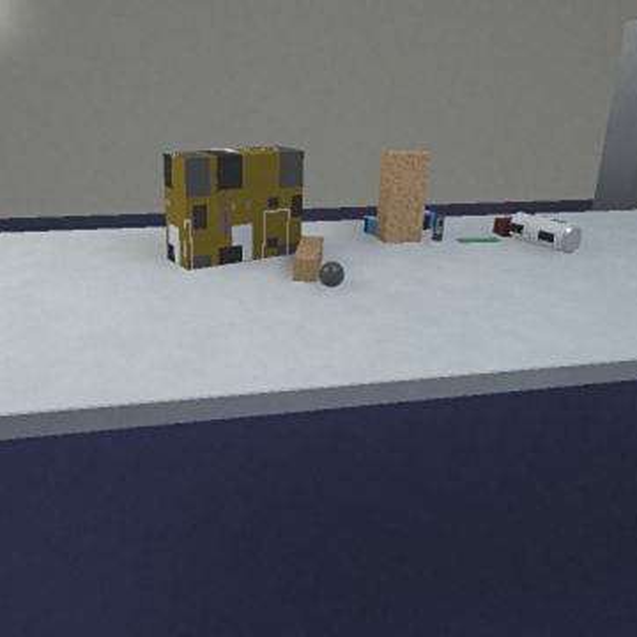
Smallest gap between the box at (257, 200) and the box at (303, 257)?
2.1 centimeters.
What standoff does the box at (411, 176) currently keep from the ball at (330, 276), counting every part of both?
27.9 centimeters.
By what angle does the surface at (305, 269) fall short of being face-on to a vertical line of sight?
90°.
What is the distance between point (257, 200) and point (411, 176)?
31.4 centimeters.
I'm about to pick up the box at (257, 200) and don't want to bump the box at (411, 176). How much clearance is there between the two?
17.9 centimeters.
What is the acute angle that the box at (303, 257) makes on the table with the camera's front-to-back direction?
3°.
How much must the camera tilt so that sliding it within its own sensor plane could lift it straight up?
21°.
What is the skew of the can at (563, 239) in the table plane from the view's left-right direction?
59°.
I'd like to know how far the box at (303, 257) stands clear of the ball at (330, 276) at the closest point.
1.0 centimeters.
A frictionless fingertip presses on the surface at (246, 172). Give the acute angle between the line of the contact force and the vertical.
90°.
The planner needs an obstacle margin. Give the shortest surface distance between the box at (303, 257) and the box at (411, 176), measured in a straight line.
16.4 centimeters.
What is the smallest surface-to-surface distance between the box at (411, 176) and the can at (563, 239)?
17.9 centimeters.
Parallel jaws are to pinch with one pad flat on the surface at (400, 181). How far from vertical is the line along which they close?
90°.
